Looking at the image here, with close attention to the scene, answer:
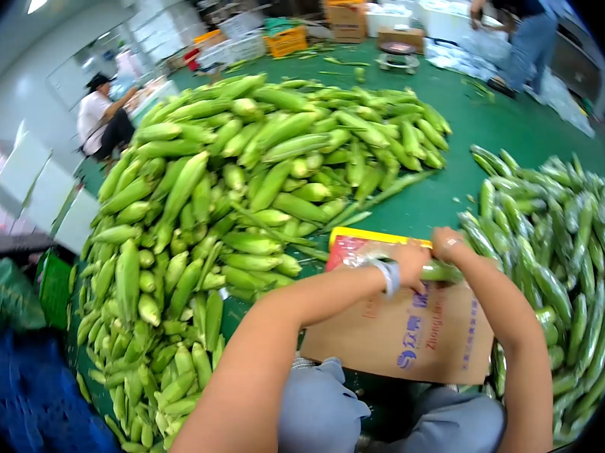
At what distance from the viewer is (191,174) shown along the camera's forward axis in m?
0.575

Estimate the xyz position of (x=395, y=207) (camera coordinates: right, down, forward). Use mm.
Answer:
(330, -69, 781)

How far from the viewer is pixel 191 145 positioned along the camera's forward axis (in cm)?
58.3

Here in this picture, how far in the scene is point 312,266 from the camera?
0.731 metres

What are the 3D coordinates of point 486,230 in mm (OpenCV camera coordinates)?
(595, 12, 578)

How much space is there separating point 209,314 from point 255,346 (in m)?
0.550

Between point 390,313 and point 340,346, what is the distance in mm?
124

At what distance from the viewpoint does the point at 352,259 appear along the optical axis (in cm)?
52.9

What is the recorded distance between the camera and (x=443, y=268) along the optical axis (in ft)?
1.341

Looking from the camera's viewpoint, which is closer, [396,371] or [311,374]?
[311,374]

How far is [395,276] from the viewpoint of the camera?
36.1 centimetres

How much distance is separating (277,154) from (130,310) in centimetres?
61.1

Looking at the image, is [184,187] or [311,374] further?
[184,187]

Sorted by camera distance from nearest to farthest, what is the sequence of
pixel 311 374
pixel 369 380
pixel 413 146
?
pixel 311 374 < pixel 369 380 < pixel 413 146

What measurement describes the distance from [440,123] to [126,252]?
1.340 meters

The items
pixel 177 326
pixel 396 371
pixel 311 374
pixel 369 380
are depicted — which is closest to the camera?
pixel 311 374

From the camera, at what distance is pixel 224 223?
2.347 ft

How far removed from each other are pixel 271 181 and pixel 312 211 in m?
0.169

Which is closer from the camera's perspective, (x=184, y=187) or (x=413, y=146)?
(x=184, y=187)

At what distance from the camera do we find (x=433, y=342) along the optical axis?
0.380 m

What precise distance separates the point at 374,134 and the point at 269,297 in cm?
67.9

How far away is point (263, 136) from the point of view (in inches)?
25.49

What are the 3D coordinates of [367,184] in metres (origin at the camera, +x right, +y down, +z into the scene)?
(0.234, -0.151, 0.804)
